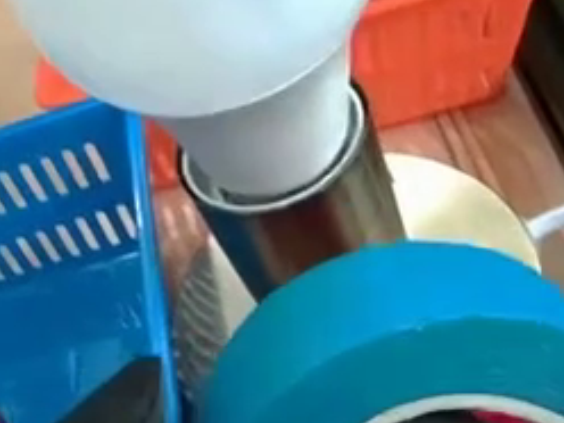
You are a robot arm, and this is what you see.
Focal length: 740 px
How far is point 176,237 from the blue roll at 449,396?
0.171 metres
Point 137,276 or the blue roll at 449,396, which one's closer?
the blue roll at 449,396
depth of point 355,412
0.083 metres
